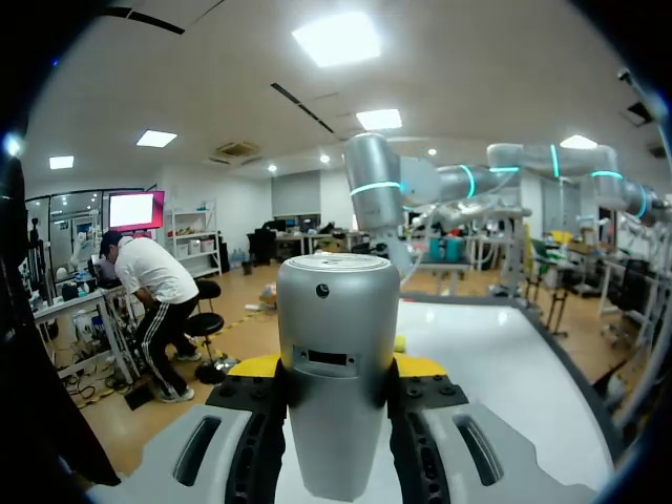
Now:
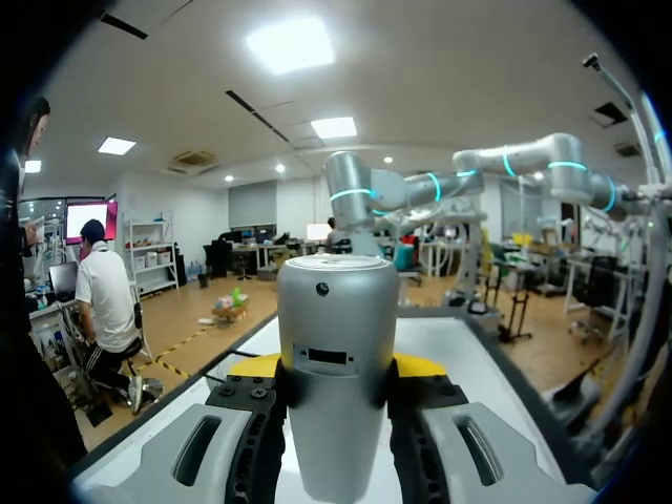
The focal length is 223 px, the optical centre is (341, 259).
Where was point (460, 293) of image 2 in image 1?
[503, 288]
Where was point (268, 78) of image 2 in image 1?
[313, 71]
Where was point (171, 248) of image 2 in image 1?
[215, 236]
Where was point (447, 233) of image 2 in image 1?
[489, 227]
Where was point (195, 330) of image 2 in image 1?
[242, 315]
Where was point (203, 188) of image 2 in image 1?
[246, 178]
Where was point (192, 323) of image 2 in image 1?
[238, 309]
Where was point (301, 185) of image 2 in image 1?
[346, 175]
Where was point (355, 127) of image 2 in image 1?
[400, 119]
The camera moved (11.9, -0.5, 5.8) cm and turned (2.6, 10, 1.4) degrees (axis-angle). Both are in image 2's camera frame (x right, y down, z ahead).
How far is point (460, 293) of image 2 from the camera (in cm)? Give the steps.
Same point in image 1: (503, 288)
Lens distortion: too large to triangulate
Depth ≈ 213.0 cm
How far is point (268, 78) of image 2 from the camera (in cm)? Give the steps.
Same point in image 1: (313, 71)
Lens distortion: too large to triangulate
Depth ≈ 158.8 cm
